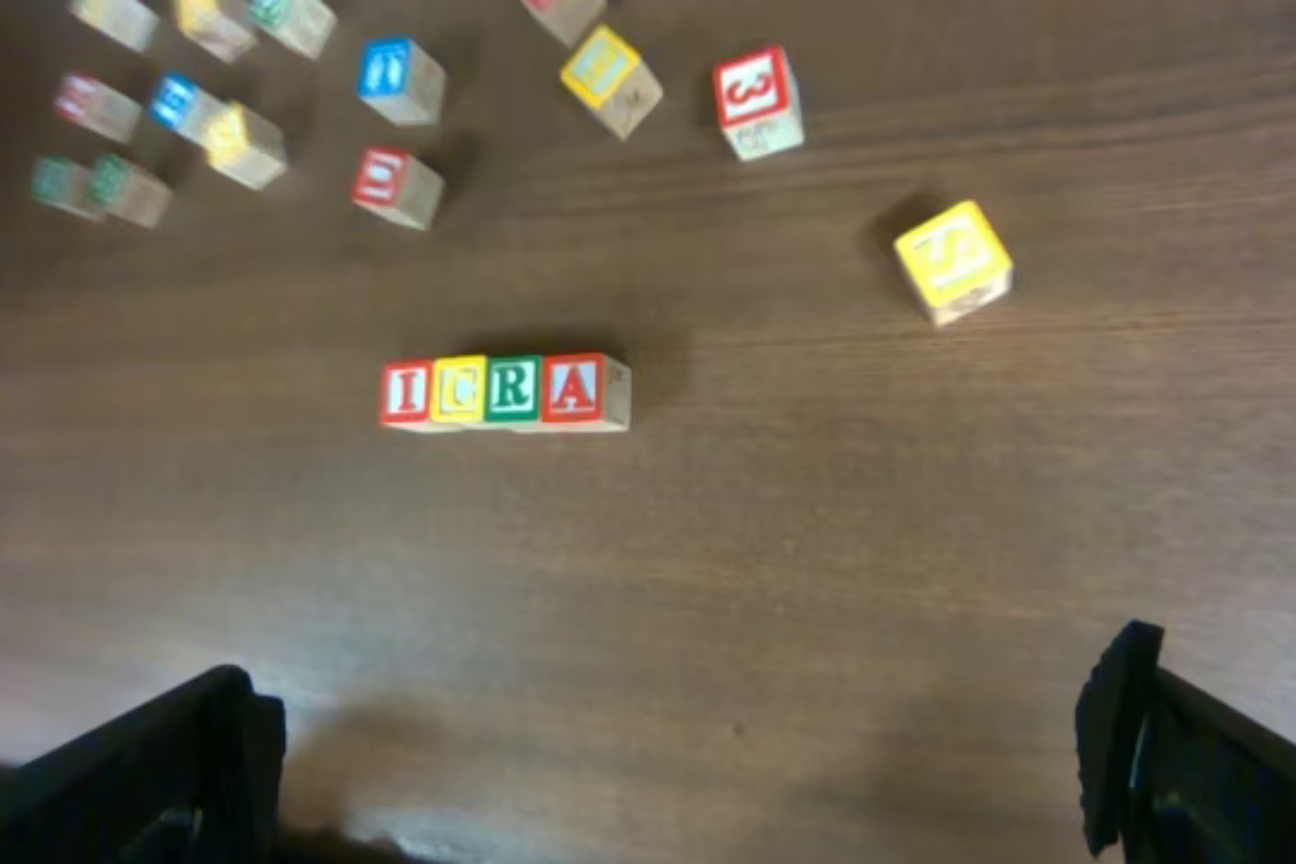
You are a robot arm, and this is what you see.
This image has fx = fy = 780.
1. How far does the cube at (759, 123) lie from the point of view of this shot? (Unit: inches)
~12.9 in
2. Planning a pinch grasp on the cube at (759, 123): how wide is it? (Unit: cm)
~3.4 cm
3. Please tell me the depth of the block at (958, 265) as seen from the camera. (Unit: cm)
~28.4 cm
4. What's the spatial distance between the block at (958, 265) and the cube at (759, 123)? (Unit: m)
~0.105 m
